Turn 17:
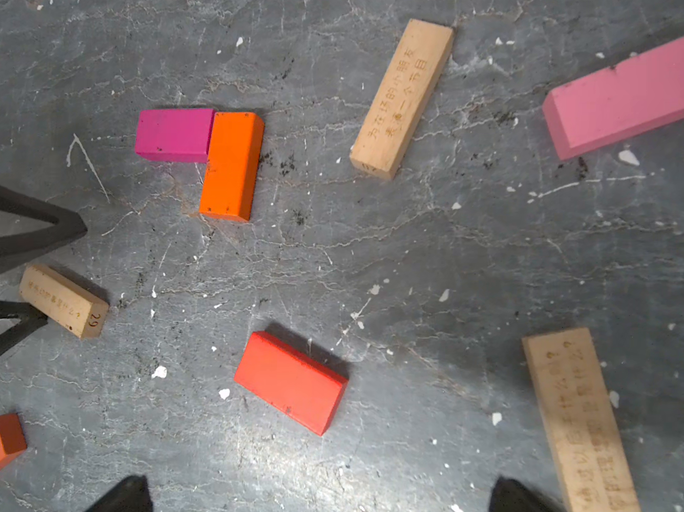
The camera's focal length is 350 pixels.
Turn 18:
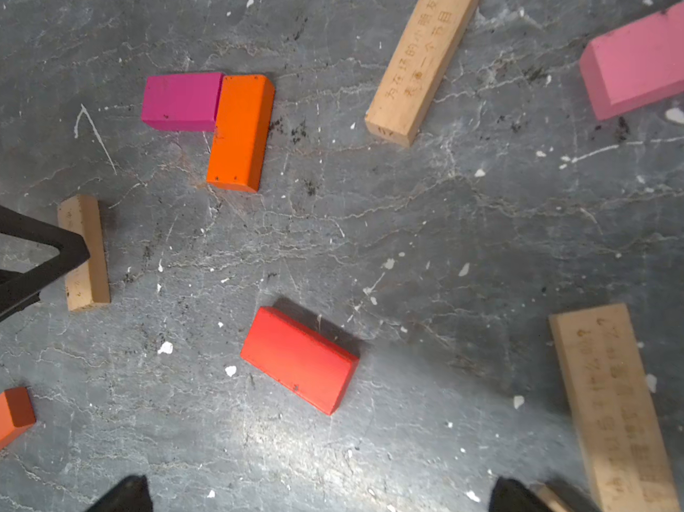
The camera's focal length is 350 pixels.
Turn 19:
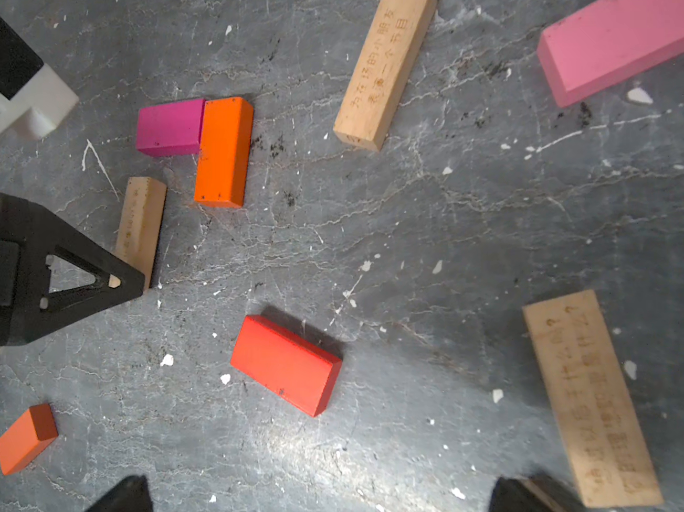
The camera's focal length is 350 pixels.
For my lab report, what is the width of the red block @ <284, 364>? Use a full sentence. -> The width of the red block @ <284, 364> is 3.2 centimetres.
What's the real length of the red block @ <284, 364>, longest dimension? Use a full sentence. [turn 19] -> In real life, the red block @ <284, 364> is about 6.2 centimetres long.
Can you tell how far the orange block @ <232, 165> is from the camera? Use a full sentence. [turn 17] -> The distance from the camera to the orange block @ <232, 165> is 21.6 centimetres.
